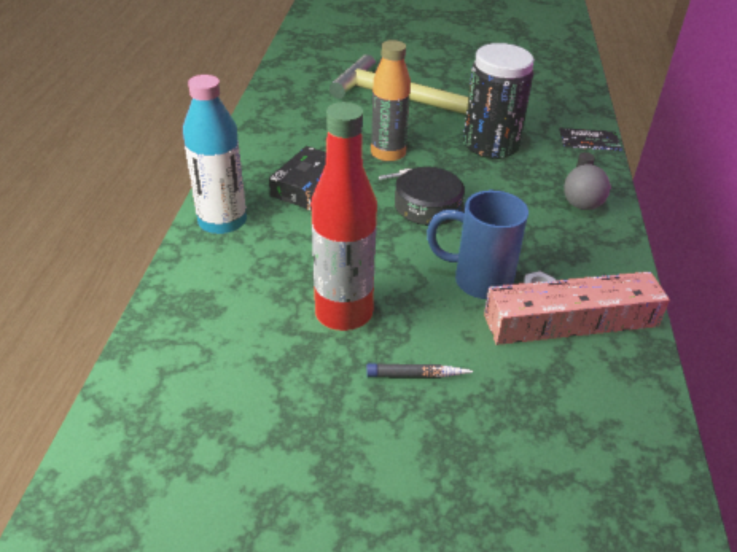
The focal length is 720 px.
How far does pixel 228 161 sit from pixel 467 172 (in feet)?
1.081

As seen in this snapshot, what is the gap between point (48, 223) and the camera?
1.849 meters

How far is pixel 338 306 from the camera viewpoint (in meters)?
0.715

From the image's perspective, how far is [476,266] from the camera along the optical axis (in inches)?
29.64

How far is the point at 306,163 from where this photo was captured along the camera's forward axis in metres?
0.915

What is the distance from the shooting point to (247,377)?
68.9 centimetres

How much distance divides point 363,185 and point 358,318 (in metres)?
0.153

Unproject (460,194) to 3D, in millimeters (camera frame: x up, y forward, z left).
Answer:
(98, 866, -111)

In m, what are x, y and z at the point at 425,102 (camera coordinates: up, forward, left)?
(0.262, 1.092, -0.087)

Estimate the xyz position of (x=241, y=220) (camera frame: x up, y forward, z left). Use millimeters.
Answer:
(65, 855, 147)

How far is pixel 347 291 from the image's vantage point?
70.2 centimetres

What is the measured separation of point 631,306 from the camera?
721 mm

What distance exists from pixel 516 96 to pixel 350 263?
0.390 meters

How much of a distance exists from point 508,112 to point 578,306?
33.3cm

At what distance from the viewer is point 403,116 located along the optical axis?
37.09 inches

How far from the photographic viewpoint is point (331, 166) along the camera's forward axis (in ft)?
2.066
